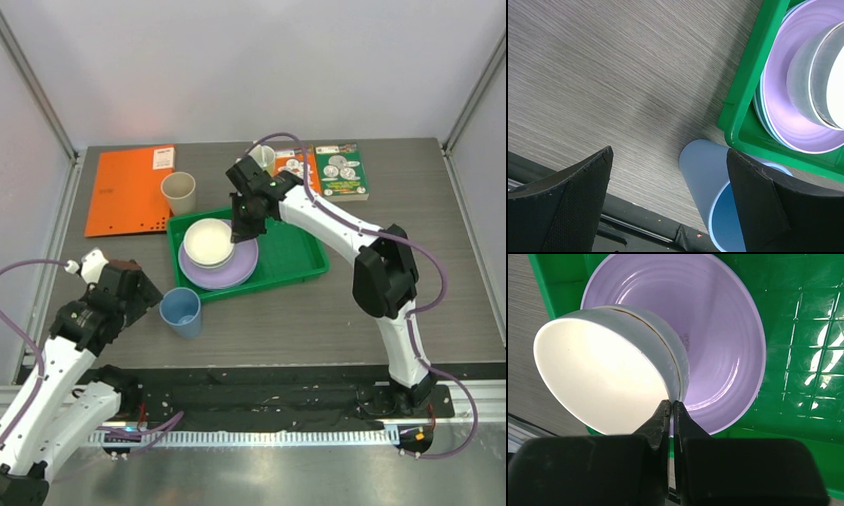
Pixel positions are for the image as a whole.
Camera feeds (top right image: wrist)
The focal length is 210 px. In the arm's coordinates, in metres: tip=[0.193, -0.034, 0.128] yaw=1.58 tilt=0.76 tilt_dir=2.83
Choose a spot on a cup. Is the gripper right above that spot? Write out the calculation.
Cup: at (718, 178)
Where the gripper would land: (646, 126)
Offset right in the image ≈ 0.041 m
Offset up in the image ≈ -0.027 m
Image right, in the arm's axes = (cos(yaw), sin(yaw)) = (cos(1.58), sin(1.58)) = (-0.009, 1.000)
Image up, in the arm's axes = (-sin(yaw), cos(yaw)) = (-1.000, -0.009)
Move = offset right · image right + offset up · image up = 0.041 · (-0.009, 1.000) + (-0.027) · (-1.000, -0.009) = (0.027, 0.041) m
Goal = tip + move = (0.193, -0.034) + (0.027, 0.041) = (0.220, 0.007) m
Length of the move = √(0.027² + 0.041²) = 0.049 m
Lined up (within 0.02 m)? 0.049 ≥ 0.02, so no
